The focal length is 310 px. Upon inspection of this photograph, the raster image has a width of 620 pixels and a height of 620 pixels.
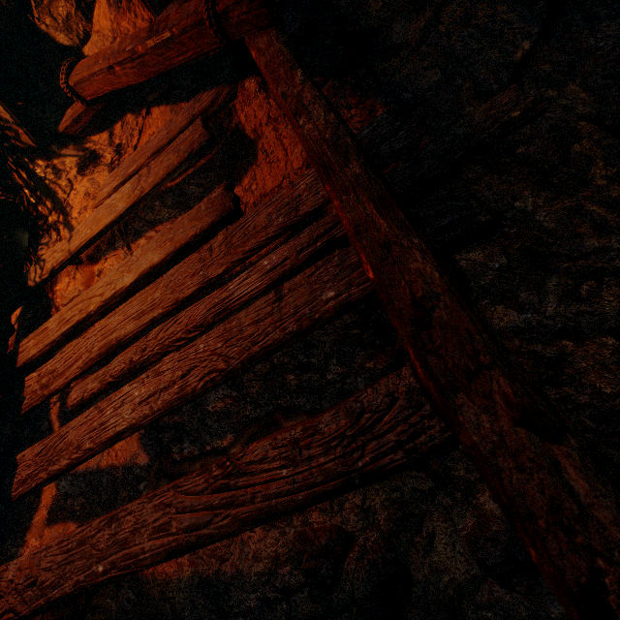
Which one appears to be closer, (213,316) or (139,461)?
(213,316)

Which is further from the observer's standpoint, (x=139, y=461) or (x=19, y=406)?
(x=19, y=406)

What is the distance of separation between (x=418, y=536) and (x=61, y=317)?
7.86 feet

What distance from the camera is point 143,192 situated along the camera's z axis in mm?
2094

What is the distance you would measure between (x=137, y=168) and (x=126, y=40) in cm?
72

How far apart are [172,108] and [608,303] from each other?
116 inches

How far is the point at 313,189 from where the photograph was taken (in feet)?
4.57

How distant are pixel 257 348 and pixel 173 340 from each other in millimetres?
512

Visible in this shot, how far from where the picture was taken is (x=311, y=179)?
55.8 inches

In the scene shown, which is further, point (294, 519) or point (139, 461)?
point (139, 461)

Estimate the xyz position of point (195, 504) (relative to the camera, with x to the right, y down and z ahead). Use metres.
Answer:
(-0.42, 0.71, 1.14)

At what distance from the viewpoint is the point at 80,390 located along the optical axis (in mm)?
1713

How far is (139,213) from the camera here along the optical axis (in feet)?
7.63

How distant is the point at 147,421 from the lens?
142cm

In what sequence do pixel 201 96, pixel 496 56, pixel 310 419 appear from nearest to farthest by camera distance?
1. pixel 310 419
2. pixel 496 56
3. pixel 201 96

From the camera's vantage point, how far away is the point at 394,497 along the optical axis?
55.6 inches

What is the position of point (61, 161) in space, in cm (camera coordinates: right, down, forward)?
(-198, -119, 247)

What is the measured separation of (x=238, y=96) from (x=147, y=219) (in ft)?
3.51

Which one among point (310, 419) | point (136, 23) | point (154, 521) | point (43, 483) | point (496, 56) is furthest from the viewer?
point (136, 23)

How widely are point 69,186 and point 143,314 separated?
1.58 meters

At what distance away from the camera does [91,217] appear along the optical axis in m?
2.30

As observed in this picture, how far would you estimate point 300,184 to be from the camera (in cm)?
144

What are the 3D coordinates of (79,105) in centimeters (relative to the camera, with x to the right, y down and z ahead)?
(-182, -162, 245)
